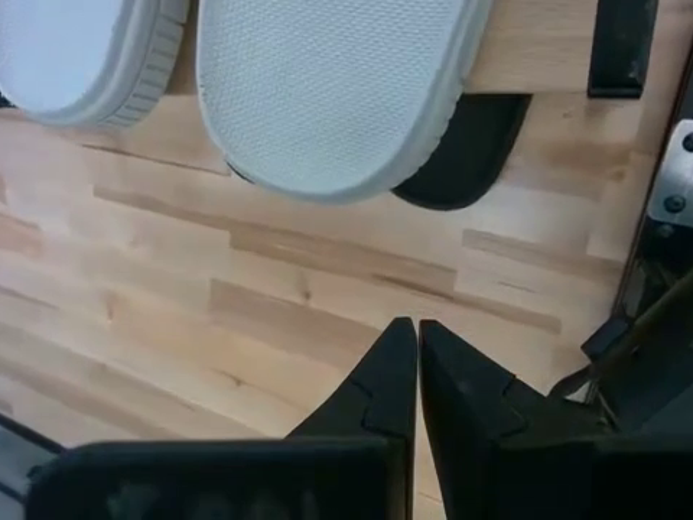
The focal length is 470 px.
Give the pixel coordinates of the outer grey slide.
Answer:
(327,87)

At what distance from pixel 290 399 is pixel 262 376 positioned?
1.25 inches

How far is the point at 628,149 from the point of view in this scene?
246 millimetres

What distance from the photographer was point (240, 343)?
0.41m

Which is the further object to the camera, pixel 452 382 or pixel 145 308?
pixel 145 308

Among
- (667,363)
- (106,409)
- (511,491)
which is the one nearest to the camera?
(511,491)

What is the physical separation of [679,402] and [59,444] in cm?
65.6

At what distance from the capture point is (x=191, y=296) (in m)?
0.42

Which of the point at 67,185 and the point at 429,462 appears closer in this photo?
the point at 429,462

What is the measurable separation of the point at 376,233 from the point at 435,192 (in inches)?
2.08

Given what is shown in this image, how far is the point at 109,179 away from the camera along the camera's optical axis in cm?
42.4

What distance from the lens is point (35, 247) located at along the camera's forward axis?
49.6 centimetres

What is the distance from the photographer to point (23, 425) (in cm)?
61.0

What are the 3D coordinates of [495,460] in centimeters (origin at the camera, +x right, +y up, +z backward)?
(1.9, -2.6, -5.9)

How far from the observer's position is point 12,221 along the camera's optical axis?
0.50 m

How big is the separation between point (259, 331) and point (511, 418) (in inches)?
13.65

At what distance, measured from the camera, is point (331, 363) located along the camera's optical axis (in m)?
0.37

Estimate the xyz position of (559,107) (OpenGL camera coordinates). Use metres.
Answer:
(0.120, 0.086, -0.256)
